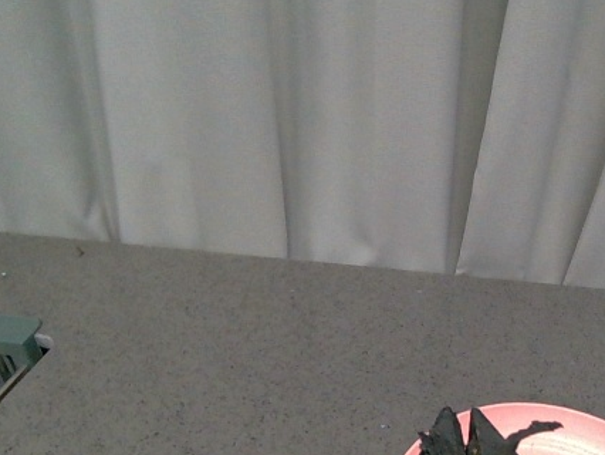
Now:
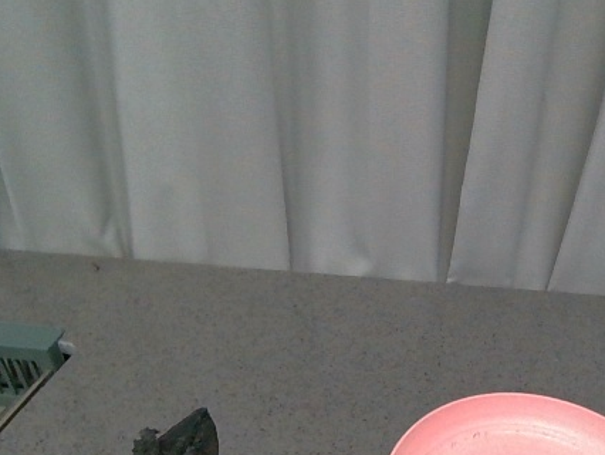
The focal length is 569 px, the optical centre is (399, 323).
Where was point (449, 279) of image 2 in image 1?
[458, 270]
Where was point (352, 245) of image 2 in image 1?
[355, 232]
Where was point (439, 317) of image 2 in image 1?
[447, 313]
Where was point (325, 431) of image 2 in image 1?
[322, 441]
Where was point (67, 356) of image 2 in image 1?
[45, 350]
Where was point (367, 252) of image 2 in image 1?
[370, 240]
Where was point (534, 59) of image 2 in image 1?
[559, 31]
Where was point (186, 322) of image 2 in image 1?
[175, 314]
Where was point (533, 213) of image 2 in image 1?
[550, 202]
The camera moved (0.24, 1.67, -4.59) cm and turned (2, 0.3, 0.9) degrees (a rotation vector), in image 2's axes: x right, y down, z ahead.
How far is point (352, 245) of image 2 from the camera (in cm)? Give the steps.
In image 1: (355, 232)
Lens distortion: small
With the camera's turn undone = (355, 232) rotated by (-2, -0.3, -0.9) degrees = (351, 253)
Parallax in y = 253 − 245 = 8 px, too small to triangulate
Depth by eye ≈ 70.6 cm
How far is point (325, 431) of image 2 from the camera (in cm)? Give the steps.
In image 1: (322, 441)
Lens distortion: small
With the camera's turn undone = (322, 441) rotated by (-2, -0.3, -0.9) degrees = (320, 463)
Parallax in y = 463 − 431 = 32 px
Pixels from centre = 463 − 323 = 140 px
Depth = (focal length × move down − pixels from centre × move ahead) / parallax = (569 × 1.67 − 140 × (-4.59)) / 32 = (950.23 − (-642.6)) / 32 = 1592.83 / 32 = 49.8 cm
